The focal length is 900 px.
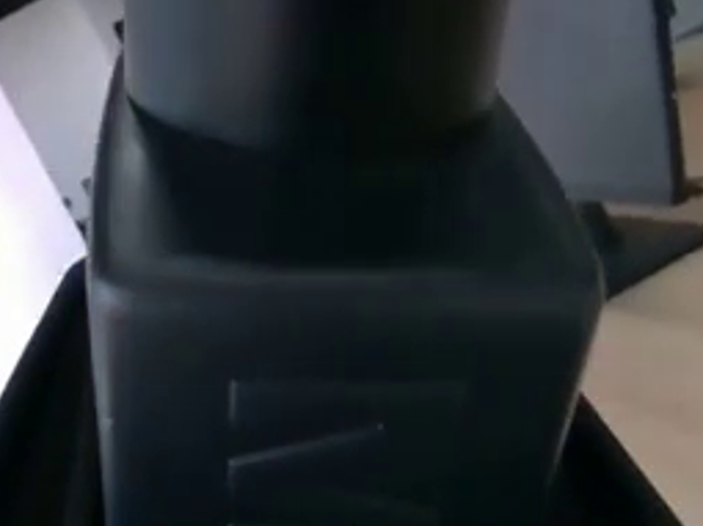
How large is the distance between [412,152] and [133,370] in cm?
2.7

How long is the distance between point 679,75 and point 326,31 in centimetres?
102.1

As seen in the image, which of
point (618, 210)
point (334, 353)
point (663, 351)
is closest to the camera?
point (334, 353)

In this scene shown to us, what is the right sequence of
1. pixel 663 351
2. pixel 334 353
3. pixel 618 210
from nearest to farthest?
pixel 334 353
pixel 663 351
pixel 618 210

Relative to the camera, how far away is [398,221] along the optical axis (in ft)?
0.217

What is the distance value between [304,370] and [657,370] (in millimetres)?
775

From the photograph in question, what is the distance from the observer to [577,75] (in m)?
0.924

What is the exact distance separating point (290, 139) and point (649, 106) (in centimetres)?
81.9

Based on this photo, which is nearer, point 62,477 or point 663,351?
point 62,477

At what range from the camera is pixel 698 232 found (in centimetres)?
98.3

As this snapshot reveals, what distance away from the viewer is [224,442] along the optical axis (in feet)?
0.217

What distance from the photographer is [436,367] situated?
0.065m

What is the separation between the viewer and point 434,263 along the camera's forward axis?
6.4 cm

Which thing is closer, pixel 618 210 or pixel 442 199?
pixel 442 199

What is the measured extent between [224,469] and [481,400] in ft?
0.064

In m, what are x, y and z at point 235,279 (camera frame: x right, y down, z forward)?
(-0.008, 0.001, 0.060)

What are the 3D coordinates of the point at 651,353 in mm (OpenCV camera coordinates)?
(252, 80, 820)

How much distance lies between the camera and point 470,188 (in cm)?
7.0

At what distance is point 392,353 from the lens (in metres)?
0.064

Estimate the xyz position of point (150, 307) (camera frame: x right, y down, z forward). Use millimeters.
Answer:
(-13, 3, 59)

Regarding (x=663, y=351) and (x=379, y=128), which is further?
(x=663, y=351)

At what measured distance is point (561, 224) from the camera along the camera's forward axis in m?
0.069

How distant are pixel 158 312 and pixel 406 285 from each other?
17 millimetres
